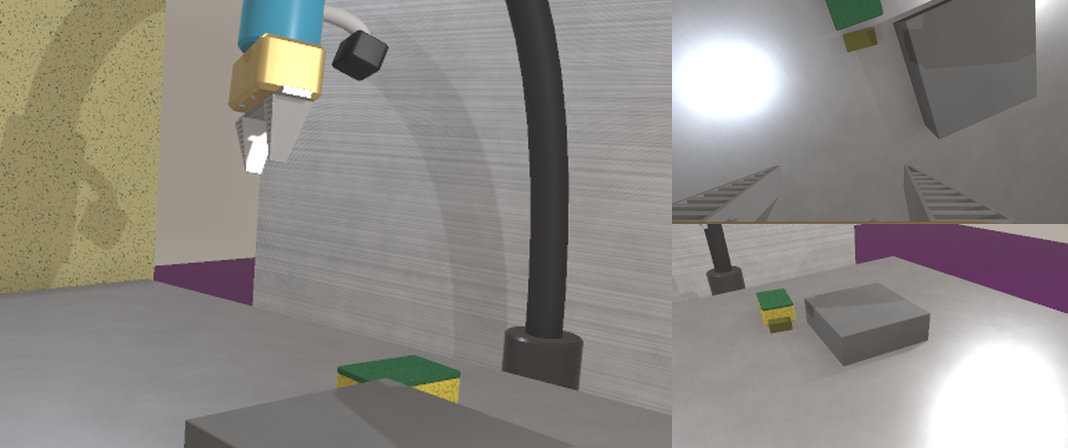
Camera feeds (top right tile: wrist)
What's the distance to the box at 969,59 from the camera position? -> About 249 millimeters
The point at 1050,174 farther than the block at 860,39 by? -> About 196 millimeters
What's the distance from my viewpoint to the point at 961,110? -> About 276 millimeters
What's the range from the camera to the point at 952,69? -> About 250 millimeters
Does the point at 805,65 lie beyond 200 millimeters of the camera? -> Yes
